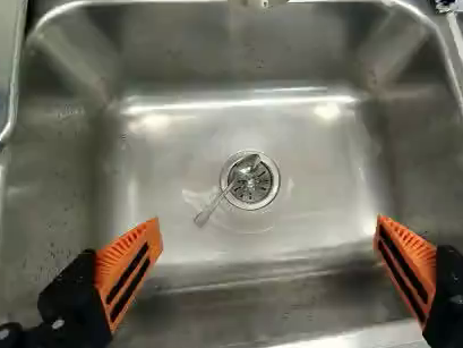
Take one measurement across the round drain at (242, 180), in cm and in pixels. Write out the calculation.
Real span ≈ 11.4 cm
Edge pixels: (220, 180), (279, 180)
Span in pixels = 279 - 220 = 59 px
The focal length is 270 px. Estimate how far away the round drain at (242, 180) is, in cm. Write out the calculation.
Depth = focal length × real span / span in pixels = 270 × 11.4 / 59 = 52.2 cm
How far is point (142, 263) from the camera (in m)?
0.157
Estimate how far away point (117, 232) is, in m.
0.457
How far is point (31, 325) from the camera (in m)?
0.281
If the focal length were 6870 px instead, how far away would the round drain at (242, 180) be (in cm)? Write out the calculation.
Depth = focal length × real span / span in pixels = 6870 × 11.4 / 59 = 1327.4 cm
